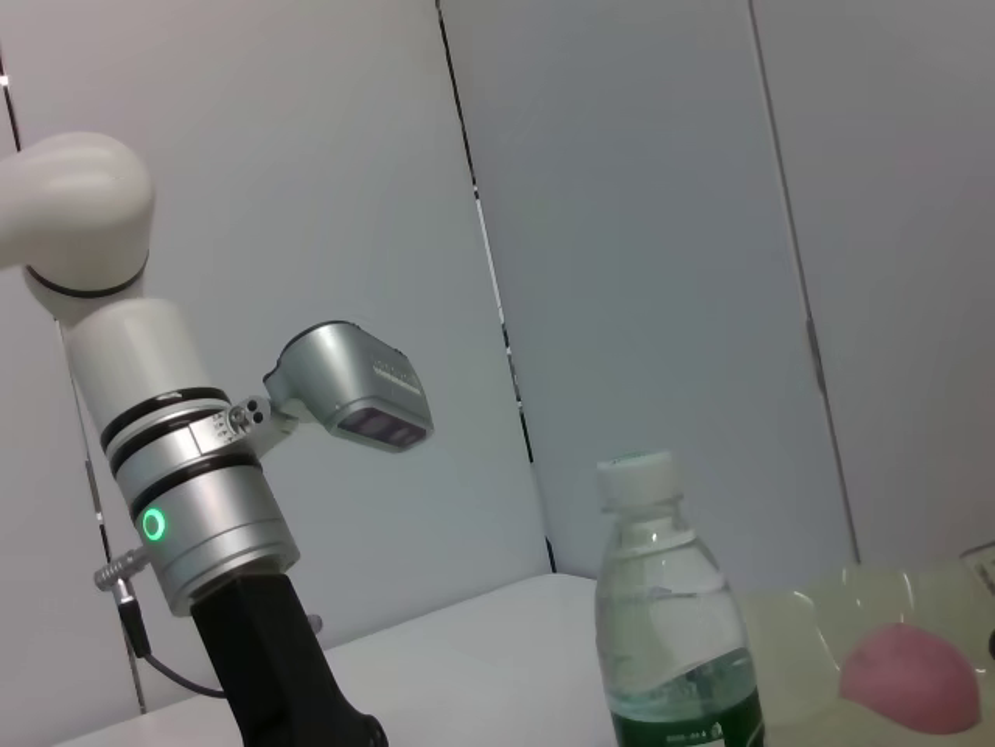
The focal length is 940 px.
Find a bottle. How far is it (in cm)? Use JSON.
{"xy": [678, 677], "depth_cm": 35.8}
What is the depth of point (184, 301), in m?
0.827
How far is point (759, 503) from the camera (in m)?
0.688
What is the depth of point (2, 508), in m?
0.757
